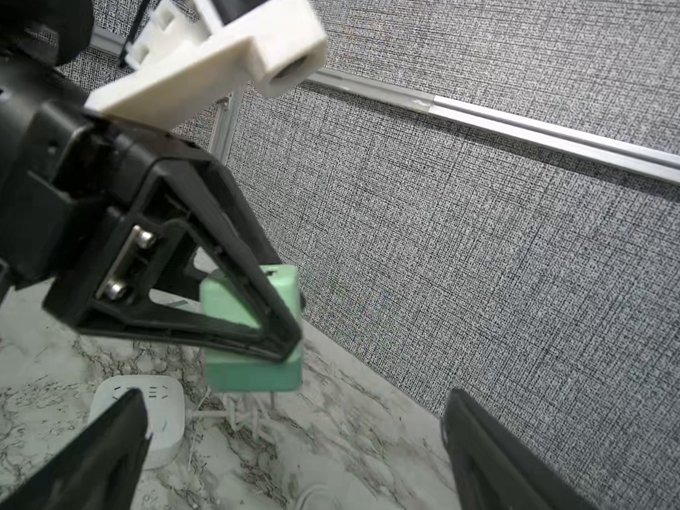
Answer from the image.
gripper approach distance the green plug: 3 centimeters
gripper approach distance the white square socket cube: 22 centimeters
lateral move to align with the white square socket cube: left 18 centimeters
